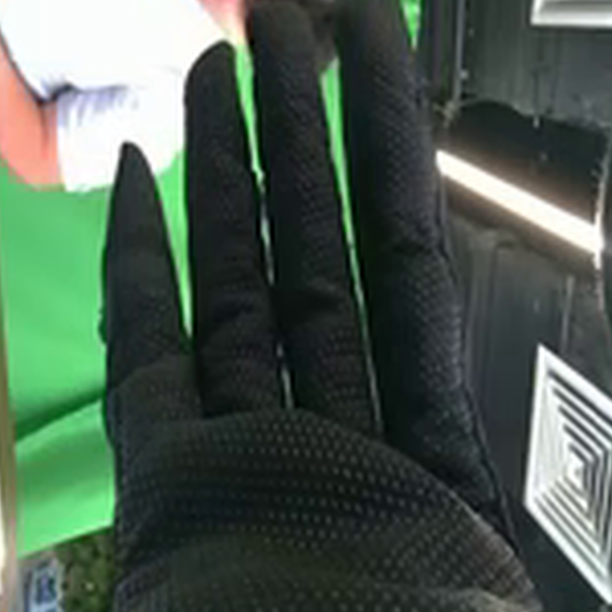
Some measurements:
Verify: the point at (71, 332) has smaller depth from the camera than the point at (540, 495).
Yes
Tell me the distance from the viewpoint to the point at (561, 454). (Unit: meters)
Depth: 2.20m.
is the point at (569, 495) closer than 4m to the camera
Yes
In three-dimensional space, how far apart are the point at (483, 324) and the point at (597, 153), in meters?
About 0.72m apart.
Compare the point at (483, 324) with the point at (91, 267): which one is closer to the camera?
That's the point at (91, 267).
What's the straight distance from the point at (540, 495) over to the point at (91, 267), in meters?
About 2.09m apart.
Depth to the point at (597, 153), please. (Unit: meters)
That's 2.18m.
